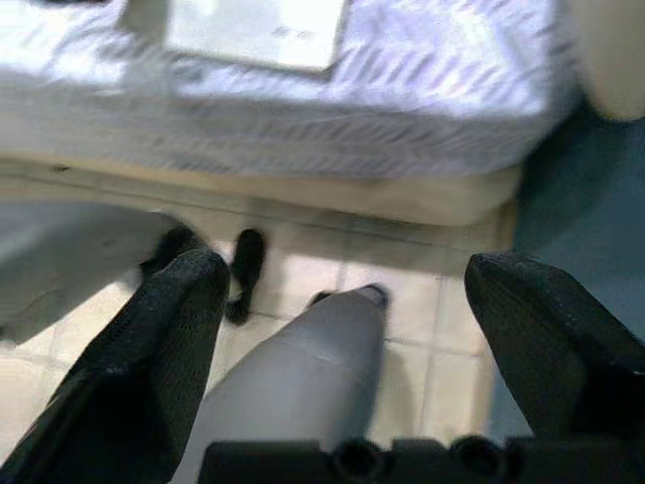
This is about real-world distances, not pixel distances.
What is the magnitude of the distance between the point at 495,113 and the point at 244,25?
23.4 cm

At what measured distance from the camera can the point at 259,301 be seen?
0.783 metres

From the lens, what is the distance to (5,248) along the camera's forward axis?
0.860 feet

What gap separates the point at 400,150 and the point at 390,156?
0.057ft

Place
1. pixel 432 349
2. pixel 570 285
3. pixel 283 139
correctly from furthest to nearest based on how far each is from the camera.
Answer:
pixel 432 349 → pixel 283 139 → pixel 570 285

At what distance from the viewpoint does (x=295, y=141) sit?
0.436 m

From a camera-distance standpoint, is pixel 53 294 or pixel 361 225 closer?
pixel 53 294

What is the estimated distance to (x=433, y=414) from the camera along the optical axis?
71.6cm

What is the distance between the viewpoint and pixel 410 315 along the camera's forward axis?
74.1 centimetres

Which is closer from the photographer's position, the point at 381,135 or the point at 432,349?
the point at 381,135

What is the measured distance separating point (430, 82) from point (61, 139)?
1.630 ft

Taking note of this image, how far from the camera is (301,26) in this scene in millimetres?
360

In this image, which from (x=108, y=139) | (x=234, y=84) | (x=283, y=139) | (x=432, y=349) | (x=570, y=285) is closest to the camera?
(x=570, y=285)

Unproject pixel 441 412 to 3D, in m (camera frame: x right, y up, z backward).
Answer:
(0.207, -0.304, -0.715)

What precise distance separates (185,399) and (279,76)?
341mm

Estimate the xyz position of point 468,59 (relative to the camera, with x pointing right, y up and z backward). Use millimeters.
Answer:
(120, 148, -338)

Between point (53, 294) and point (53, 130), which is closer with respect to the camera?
point (53, 294)

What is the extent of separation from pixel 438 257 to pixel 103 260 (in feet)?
1.851

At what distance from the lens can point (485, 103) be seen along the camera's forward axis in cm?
34.2

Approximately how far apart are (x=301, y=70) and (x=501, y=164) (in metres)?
0.232

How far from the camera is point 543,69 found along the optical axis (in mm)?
325

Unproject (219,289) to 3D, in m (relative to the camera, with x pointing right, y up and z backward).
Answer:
(-0.025, -0.012, -0.098)

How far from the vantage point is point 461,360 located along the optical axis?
720mm
